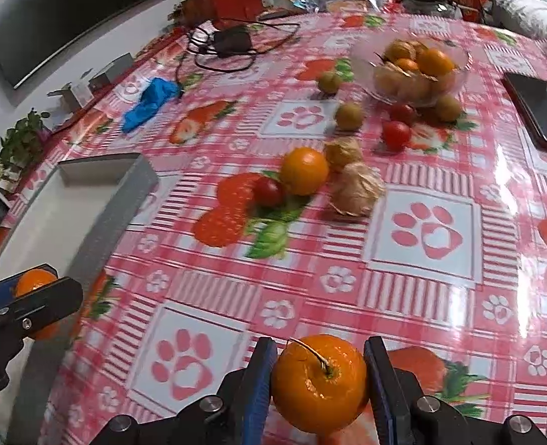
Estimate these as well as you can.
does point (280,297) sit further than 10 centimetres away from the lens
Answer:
Yes
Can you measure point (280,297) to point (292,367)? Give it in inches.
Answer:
3.5 inches
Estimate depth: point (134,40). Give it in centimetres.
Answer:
198.7 centimetres
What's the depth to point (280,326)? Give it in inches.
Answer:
6.5 inches
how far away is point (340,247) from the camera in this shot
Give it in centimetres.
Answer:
18.8 centimetres
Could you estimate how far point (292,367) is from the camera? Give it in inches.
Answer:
3.5 inches
